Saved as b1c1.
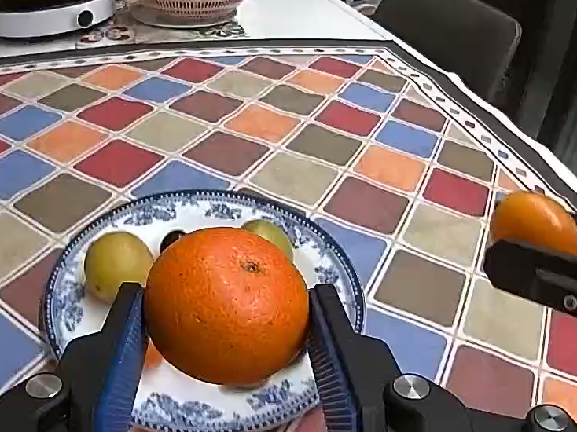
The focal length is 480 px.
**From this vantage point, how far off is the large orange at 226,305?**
About 9.7 cm

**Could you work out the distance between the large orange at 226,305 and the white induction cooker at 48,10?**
About 72.9 cm

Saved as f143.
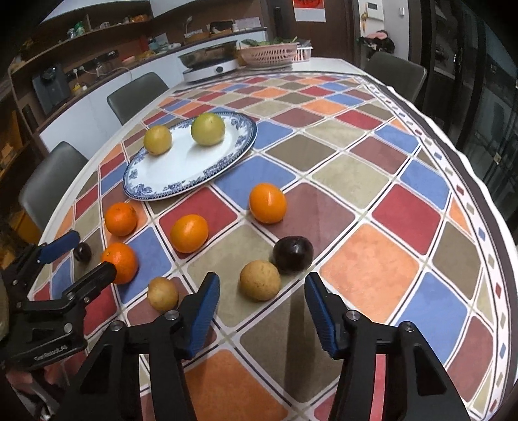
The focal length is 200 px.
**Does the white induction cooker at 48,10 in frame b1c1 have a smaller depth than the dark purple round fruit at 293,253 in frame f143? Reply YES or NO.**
NO

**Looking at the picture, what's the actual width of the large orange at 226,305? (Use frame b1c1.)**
About 3.7 cm

